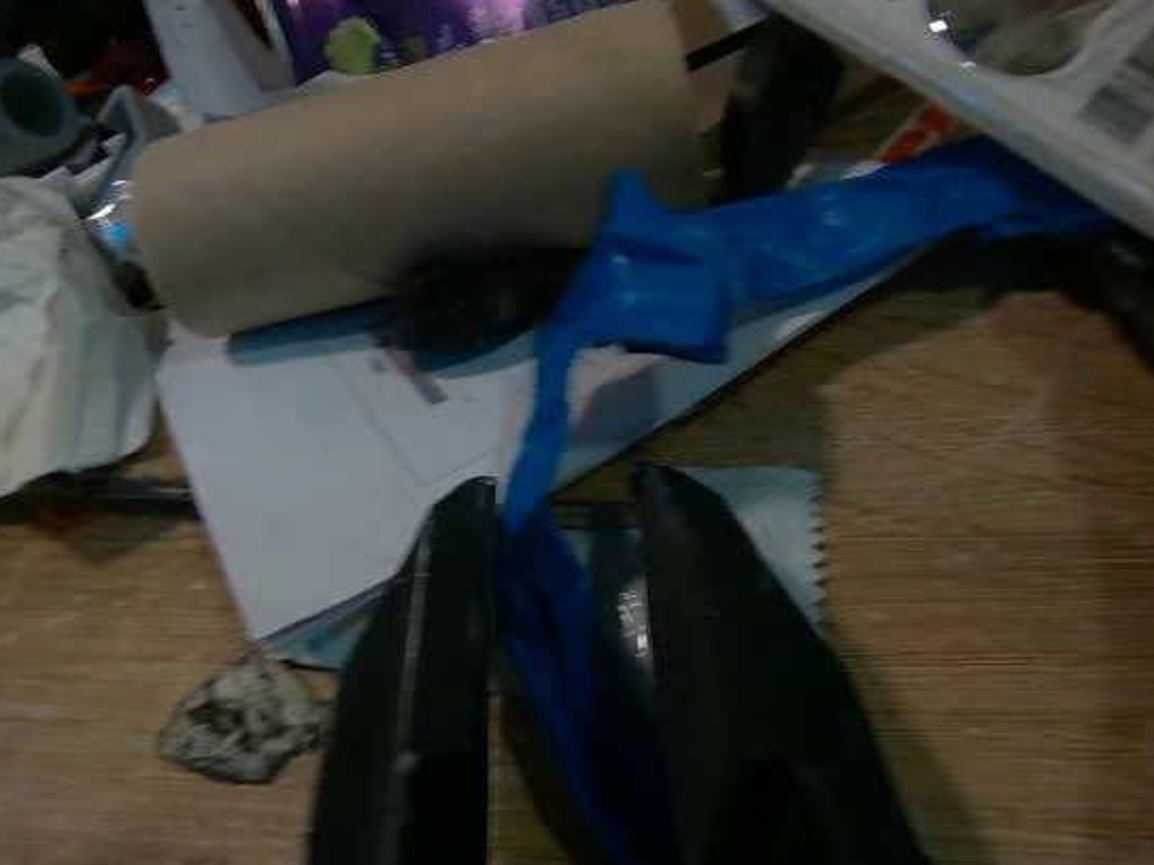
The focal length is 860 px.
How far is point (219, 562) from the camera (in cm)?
13.0
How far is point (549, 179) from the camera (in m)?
0.13
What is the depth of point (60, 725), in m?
0.12
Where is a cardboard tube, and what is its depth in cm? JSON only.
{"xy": [434, 164], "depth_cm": 13.1}
